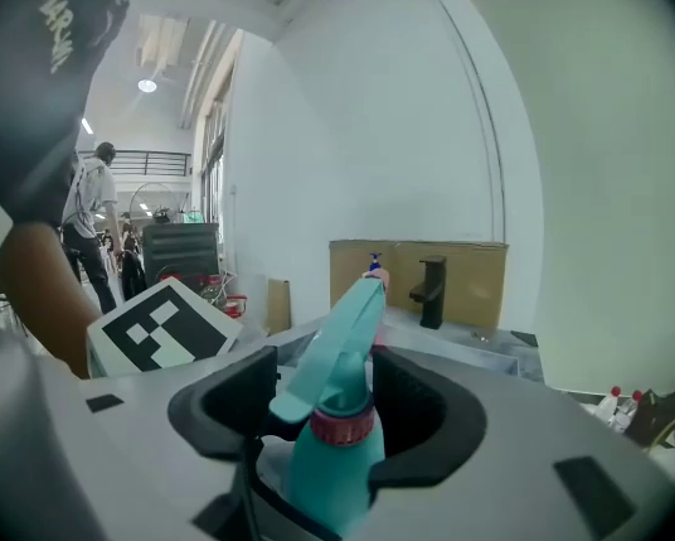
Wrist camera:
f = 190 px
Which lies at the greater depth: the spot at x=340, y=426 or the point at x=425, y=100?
the point at x=425, y=100

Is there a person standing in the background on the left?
Yes, there is.

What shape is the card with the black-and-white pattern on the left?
The patterned card is roughly square.

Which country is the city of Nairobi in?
Nairobi is in Kenya.

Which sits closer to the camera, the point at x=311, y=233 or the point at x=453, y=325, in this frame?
the point at x=453, y=325

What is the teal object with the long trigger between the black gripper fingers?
It is a spray bottle.

